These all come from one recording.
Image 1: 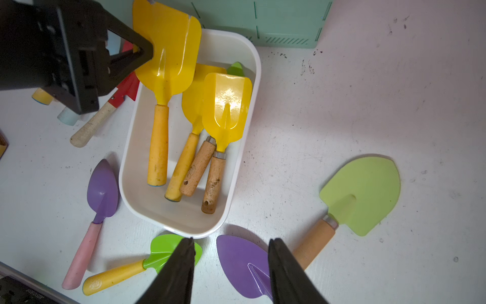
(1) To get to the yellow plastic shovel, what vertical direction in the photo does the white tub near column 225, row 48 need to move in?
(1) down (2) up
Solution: (1)
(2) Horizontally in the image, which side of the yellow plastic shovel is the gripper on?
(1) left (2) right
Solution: (2)
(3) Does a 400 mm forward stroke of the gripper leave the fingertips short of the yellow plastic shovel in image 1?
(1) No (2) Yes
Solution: (1)
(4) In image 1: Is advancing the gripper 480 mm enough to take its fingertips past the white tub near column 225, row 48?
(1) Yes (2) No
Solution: (1)
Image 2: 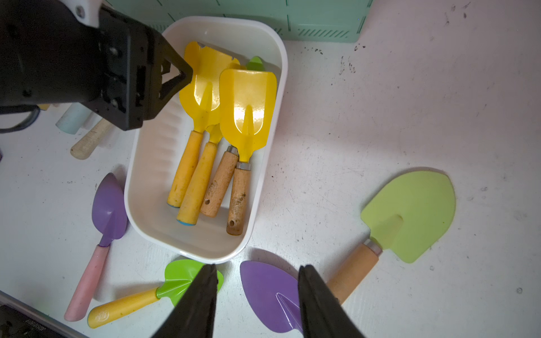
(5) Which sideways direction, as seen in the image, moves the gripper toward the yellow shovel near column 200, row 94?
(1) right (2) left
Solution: (2)
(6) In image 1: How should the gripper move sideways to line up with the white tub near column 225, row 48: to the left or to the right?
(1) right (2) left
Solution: (2)
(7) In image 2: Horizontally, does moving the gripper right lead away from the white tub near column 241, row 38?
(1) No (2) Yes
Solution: (2)
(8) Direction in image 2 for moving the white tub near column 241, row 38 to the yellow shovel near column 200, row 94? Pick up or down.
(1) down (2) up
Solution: (1)
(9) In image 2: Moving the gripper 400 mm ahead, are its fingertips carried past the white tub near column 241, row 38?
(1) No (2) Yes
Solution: (2)
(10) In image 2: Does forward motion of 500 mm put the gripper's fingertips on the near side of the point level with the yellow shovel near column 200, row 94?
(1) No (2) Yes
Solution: (1)
